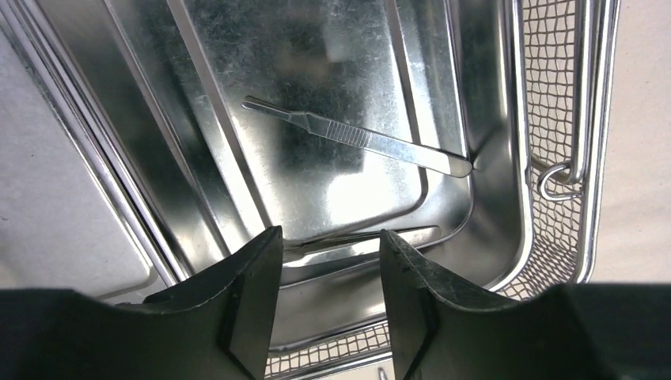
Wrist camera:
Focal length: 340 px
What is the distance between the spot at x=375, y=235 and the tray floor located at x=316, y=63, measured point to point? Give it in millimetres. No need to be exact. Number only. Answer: 101
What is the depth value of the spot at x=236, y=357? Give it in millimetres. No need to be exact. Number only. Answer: 79
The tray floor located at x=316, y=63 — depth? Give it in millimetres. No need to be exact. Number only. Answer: 165
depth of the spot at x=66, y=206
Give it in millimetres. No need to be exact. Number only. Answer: 181
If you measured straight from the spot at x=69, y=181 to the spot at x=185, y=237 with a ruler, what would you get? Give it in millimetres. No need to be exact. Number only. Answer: 65
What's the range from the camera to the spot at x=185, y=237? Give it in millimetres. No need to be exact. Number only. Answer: 188
